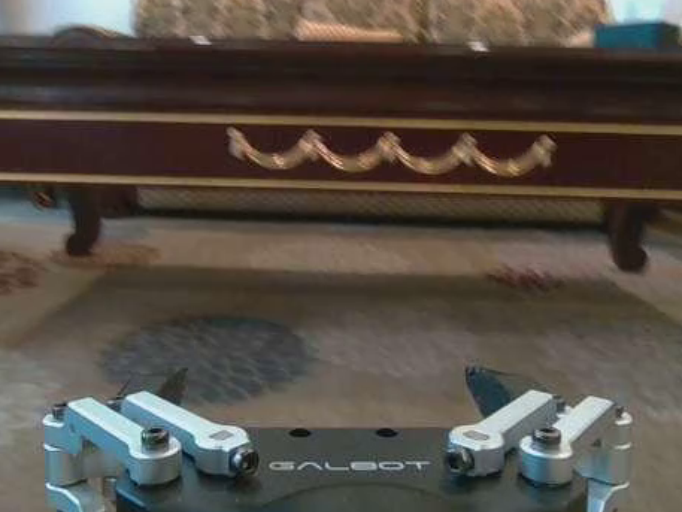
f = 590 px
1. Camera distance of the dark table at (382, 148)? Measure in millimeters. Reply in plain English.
It's about 836 mm away.
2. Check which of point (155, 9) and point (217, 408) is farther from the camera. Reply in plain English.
I think point (155, 9).
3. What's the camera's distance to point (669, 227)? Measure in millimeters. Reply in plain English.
2281 mm, roughly.
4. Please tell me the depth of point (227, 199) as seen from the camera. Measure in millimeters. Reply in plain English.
2044 mm.
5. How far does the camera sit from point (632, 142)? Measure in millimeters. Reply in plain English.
Approximately 846 mm.
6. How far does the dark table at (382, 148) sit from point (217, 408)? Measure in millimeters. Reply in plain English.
I'd say 441 mm.
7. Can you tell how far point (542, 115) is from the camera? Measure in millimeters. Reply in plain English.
It's about 829 mm away.
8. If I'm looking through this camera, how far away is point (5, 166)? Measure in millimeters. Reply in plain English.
It's about 822 mm away.
